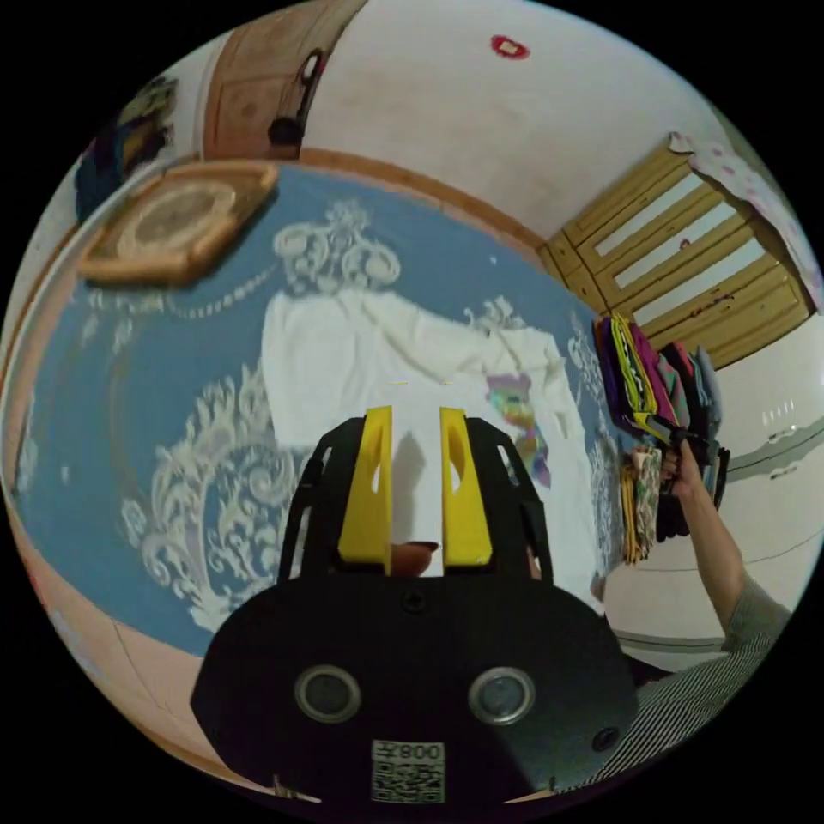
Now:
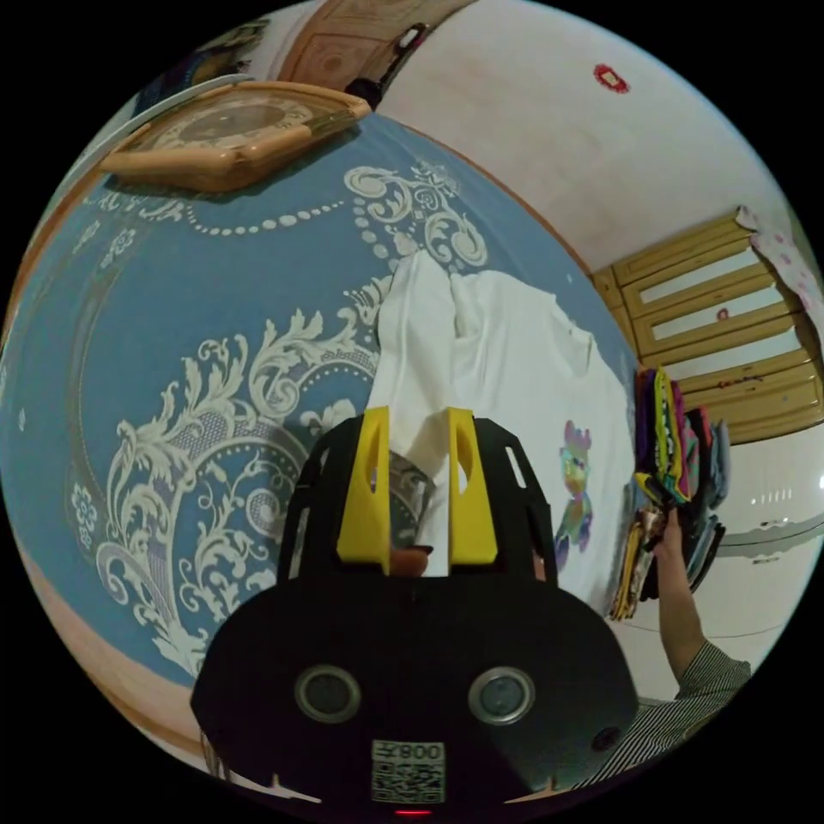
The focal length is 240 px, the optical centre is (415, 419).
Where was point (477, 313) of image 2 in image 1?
[392, 319]
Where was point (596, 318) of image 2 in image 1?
[530, 288]
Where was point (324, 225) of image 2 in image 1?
[266, 288]
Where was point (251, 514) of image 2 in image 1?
[253, 488]
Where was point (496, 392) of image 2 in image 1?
[418, 374]
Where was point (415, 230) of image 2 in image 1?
[334, 270]
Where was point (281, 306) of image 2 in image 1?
[250, 353]
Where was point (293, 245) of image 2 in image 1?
[248, 310]
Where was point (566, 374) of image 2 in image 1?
[495, 344]
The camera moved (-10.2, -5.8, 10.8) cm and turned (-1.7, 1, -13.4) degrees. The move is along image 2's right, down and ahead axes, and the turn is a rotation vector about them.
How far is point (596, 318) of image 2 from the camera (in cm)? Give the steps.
Same point in image 1: (530, 288)
Lens distortion: too large to triangulate
Estimated depth ≈ 64.5 cm
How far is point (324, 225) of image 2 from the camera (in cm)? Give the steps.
Same point in image 1: (266, 288)
Lens distortion: too large to triangulate
Estimated depth ≈ 25.7 cm
